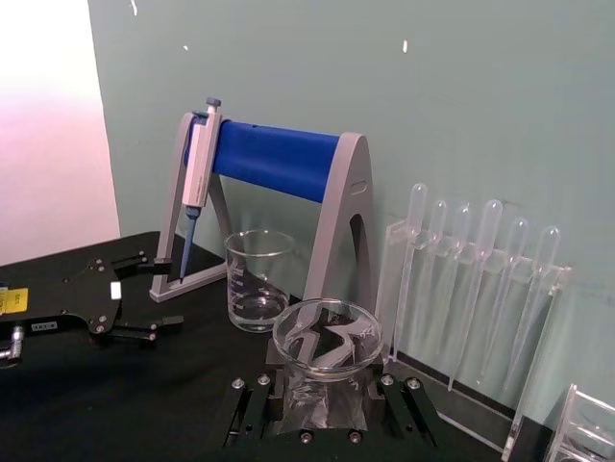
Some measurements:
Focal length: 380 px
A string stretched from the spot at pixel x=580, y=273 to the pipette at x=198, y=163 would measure 16.8 inches.
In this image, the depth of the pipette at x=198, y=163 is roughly 18.8 inches.
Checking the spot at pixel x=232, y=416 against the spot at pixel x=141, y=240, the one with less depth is the spot at pixel x=232, y=416.
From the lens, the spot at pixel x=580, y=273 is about 13.2 inches away.
